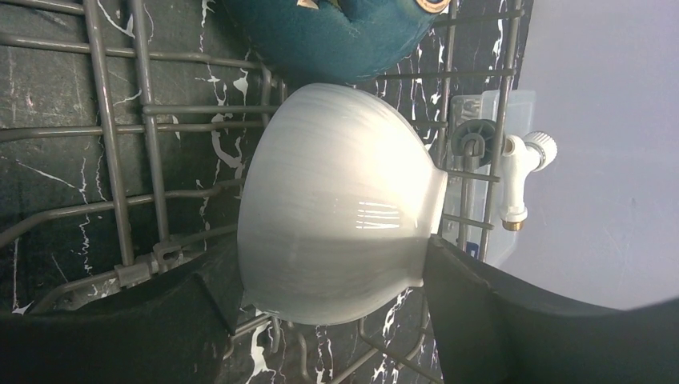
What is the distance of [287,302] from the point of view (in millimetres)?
133

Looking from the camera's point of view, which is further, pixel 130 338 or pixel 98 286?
pixel 98 286

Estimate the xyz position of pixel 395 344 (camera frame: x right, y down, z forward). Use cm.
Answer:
(5.5, 14.9, 34.5)

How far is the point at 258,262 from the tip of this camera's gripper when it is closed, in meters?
0.032

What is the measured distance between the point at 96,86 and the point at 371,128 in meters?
0.104

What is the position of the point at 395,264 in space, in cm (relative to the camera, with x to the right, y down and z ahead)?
(2.1, 2.6, 13.3)

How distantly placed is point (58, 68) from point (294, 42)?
0.083 metres

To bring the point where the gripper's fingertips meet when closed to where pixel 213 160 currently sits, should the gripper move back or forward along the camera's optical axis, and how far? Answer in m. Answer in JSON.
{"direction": "forward", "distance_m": 0.019}

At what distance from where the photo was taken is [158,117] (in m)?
0.146

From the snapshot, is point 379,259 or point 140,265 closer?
point 379,259

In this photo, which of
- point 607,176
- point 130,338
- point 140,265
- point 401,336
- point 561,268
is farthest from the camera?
point 561,268

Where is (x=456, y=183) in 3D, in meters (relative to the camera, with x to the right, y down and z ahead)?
(0.118, -0.012, 0.353)

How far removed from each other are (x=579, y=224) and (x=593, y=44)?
238mm

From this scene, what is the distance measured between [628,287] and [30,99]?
1.884 ft

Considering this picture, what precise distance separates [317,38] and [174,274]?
9.9cm

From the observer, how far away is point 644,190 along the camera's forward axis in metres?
0.416

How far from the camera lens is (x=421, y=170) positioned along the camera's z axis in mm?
137

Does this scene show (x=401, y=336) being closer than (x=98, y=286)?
No

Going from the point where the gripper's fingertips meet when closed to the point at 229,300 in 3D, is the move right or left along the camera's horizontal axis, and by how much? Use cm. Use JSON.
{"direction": "left", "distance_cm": 3.0}

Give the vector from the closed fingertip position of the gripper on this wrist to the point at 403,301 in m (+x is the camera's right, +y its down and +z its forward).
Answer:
(0.071, 0.087, 0.195)

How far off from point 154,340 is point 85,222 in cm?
8.9

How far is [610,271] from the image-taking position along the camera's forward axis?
0.436 m

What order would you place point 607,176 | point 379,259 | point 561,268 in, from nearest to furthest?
1. point 379,259
2. point 607,176
3. point 561,268

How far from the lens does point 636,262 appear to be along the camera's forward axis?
0.420 m

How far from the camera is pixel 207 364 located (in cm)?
9.9

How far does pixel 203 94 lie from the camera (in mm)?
159

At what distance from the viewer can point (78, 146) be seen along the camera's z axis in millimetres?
127
